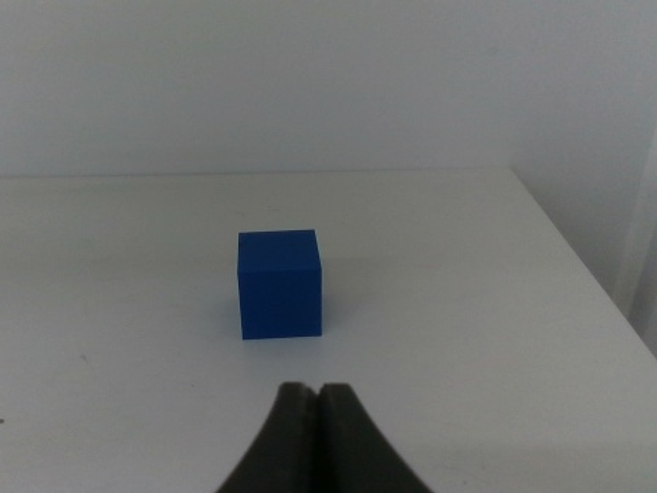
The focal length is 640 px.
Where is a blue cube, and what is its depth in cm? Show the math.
Location: (280, 286)
Edges: (277, 230), (282, 337)
Span in the image = sqrt((282 - 277)^2 + (337 - 230)^2) = 107 px
Actual span ≈ 6.9 cm
Depth = focal length * actual span / span in the image = 640 * 6.9 / 107 = 41.3 cm
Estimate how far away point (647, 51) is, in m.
0.599
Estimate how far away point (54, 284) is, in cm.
47.1
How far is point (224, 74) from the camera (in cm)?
61.4
